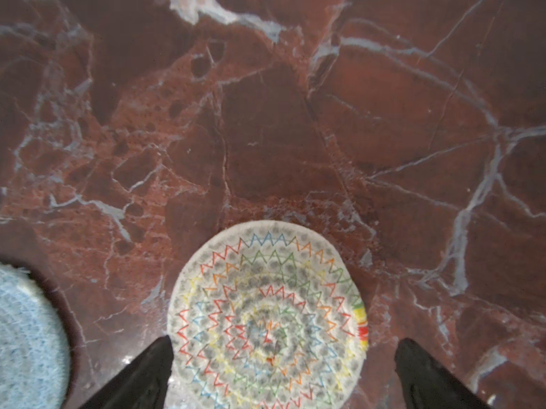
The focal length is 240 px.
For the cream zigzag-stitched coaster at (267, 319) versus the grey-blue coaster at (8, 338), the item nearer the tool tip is the cream zigzag-stitched coaster.
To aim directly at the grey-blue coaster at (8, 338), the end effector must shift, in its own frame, down.
